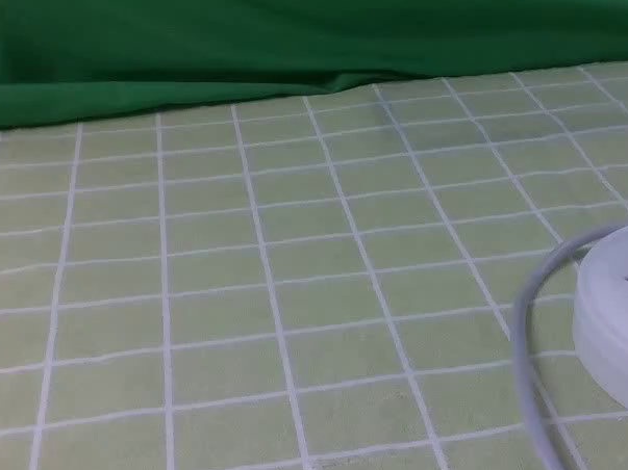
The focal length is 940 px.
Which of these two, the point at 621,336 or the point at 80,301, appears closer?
the point at 621,336

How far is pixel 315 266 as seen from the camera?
0.451m

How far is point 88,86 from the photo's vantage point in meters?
0.623

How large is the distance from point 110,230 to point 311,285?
0.395 ft

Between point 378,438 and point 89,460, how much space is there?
0.106 metres

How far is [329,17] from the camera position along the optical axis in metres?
0.628

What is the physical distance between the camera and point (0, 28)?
2.024 ft

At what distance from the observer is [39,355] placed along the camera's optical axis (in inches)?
15.97

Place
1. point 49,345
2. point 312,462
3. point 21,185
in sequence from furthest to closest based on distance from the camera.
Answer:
point 21,185, point 49,345, point 312,462

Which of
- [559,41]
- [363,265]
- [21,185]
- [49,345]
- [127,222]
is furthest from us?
[559,41]

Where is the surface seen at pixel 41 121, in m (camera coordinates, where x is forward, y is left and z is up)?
(0.615, 0.171, 0.071)

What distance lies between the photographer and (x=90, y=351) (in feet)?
1.328

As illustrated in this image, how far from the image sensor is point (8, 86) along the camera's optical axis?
614mm

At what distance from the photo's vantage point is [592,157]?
53.1 centimetres

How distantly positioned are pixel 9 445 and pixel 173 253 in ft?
0.462

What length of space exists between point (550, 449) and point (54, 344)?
214mm

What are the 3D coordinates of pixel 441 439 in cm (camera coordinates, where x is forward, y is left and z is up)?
(34.2, -4.7, -7.6)

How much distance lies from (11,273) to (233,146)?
0.538ft

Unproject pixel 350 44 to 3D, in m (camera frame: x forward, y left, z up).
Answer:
(0.637, -0.025, 0.127)

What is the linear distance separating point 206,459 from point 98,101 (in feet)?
1.107

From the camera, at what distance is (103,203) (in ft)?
1.711

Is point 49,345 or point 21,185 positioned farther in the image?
point 21,185

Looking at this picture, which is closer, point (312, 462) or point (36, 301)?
point (312, 462)
